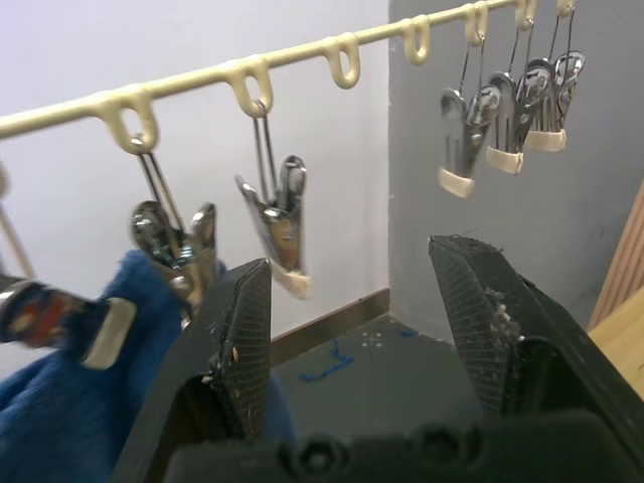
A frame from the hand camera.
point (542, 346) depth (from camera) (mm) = 63
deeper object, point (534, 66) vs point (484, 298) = point (534, 66)
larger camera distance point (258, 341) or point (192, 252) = point (192, 252)
